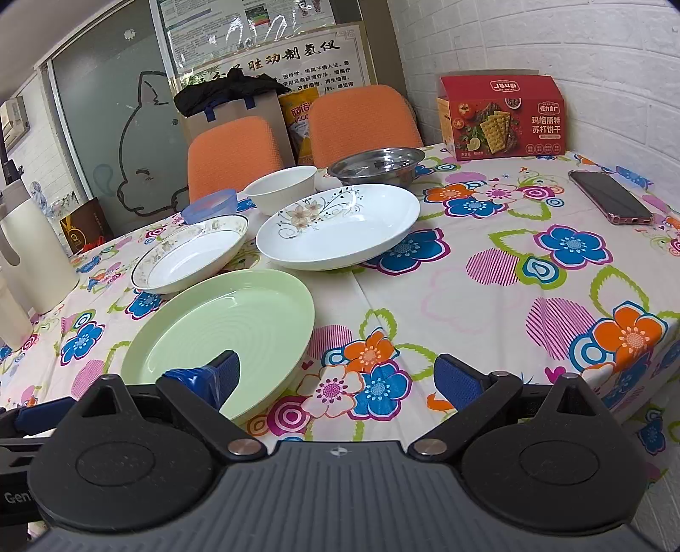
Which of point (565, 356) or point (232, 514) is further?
point (565, 356)

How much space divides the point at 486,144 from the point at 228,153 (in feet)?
2.707

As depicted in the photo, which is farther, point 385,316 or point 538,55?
point 538,55

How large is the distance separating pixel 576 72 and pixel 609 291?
449mm

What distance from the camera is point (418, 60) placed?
1.025 m

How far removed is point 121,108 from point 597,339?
194.6 cm

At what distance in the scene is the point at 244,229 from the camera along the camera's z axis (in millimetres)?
393

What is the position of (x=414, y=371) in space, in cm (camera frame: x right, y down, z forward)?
(4.6, 5.8, 19.0)

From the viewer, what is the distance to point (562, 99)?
0.393 m

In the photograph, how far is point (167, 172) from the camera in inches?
57.17

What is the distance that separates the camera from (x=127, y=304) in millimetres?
350

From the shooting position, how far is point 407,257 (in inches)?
11.69

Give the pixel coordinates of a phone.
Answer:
(610, 198)

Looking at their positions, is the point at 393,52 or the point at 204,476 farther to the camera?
the point at 393,52

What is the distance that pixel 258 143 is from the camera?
95.3cm

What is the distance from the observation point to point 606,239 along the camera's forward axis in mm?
241

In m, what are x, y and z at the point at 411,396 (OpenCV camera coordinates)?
(0.041, 0.070, 0.175)

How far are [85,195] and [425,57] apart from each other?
1.956m
